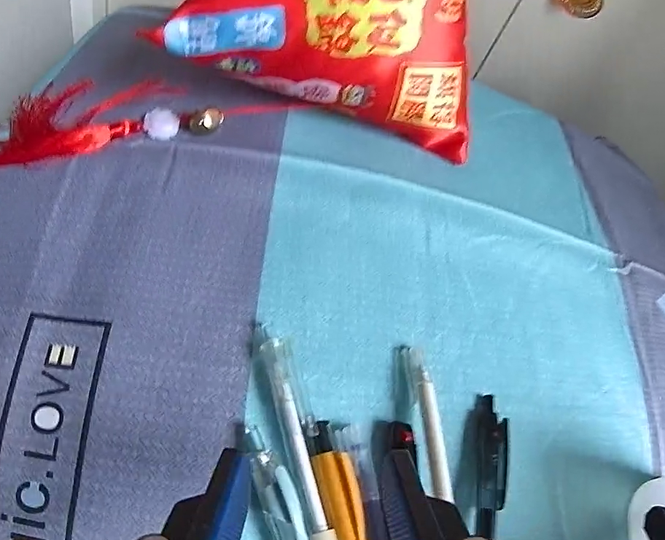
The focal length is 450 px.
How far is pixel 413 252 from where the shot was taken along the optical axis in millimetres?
236

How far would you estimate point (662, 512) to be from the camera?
0.159m

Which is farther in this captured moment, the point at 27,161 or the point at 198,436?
the point at 27,161

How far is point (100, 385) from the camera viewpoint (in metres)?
0.155

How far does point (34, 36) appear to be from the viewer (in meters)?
0.442

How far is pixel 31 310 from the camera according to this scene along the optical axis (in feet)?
0.528

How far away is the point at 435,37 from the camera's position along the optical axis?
218mm

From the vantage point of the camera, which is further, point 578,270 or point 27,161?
point 578,270

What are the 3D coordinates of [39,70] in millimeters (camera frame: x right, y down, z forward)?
(-402, -304, 488)

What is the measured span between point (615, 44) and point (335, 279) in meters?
0.578

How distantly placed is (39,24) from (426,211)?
554 mm

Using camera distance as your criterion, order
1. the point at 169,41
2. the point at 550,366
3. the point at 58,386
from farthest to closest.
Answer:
the point at 550,366, the point at 169,41, the point at 58,386

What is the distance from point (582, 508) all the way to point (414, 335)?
0.130 meters

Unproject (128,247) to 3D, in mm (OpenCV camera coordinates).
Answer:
(-93, -13, 191)

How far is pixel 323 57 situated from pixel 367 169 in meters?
0.073

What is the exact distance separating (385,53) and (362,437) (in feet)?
0.623

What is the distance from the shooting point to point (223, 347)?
179mm

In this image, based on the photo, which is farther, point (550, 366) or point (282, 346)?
point (550, 366)

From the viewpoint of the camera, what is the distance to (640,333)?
264 millimetres

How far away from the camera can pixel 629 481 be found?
19.8 centimetres

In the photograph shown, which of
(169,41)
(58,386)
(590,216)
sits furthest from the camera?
(590,216)

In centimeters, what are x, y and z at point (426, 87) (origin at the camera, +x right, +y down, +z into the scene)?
(5.3, -10.6, 23.9)

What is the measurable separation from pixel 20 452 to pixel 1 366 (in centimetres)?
3.8
